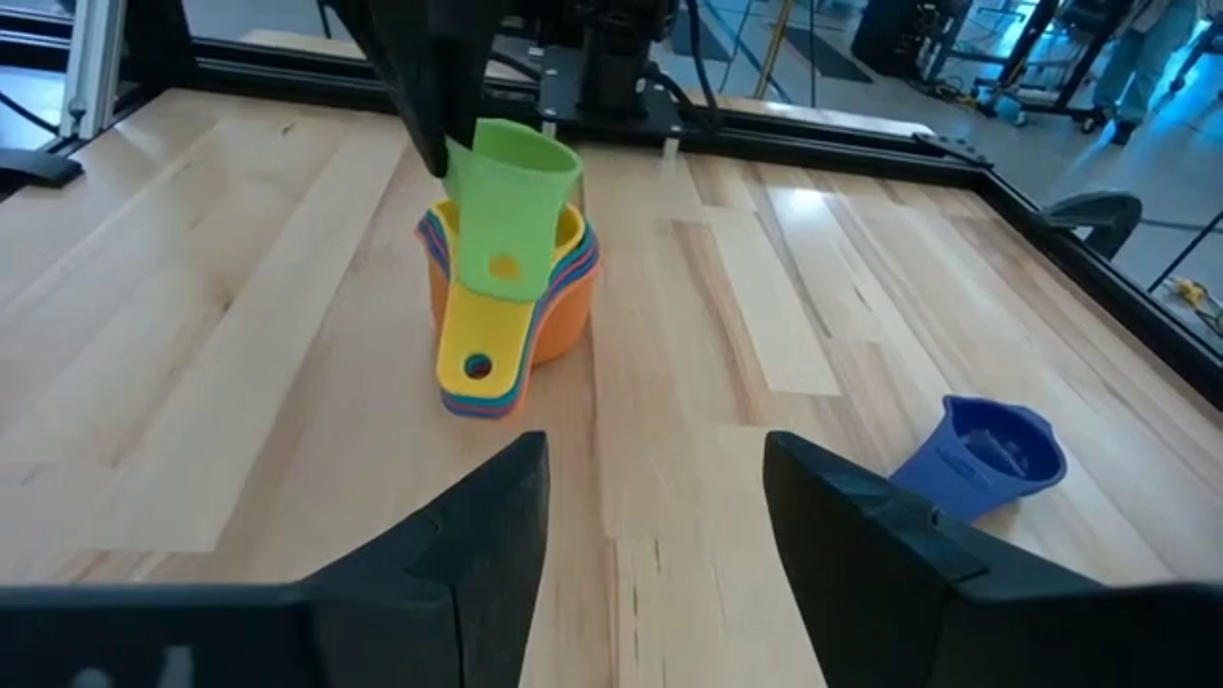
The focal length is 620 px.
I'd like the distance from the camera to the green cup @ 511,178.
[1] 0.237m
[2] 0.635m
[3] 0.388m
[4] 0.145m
1
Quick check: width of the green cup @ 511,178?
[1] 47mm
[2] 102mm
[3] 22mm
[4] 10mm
1
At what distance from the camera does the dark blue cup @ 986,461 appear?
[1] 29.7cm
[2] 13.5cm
1
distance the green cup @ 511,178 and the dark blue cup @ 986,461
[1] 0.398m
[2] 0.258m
2
